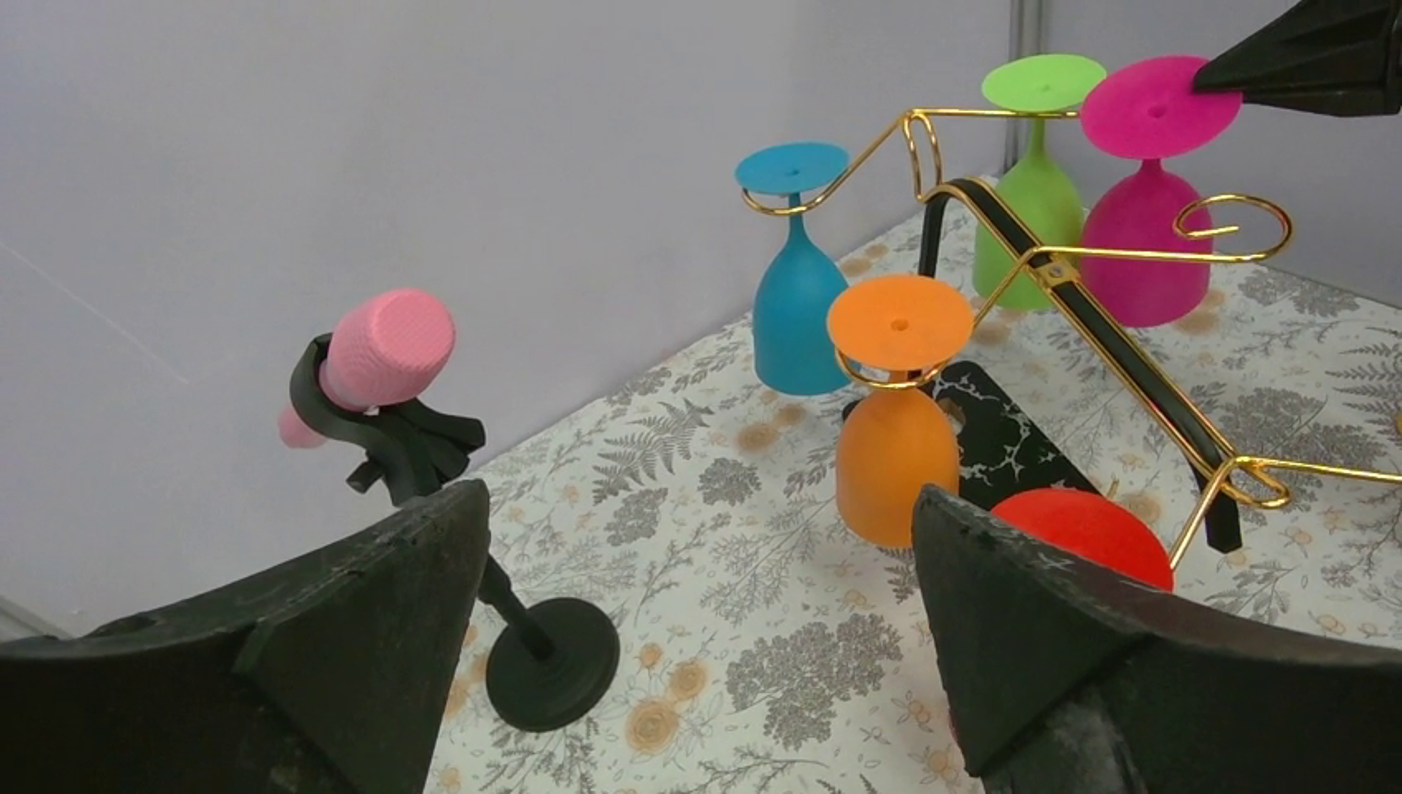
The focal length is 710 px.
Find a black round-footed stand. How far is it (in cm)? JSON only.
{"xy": [553, 662], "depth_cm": 55.5}
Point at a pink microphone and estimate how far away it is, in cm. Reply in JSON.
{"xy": [395, 334], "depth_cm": 28.4}
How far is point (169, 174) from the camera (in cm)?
50.7
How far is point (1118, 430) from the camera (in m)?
0.600
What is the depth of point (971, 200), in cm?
42.4
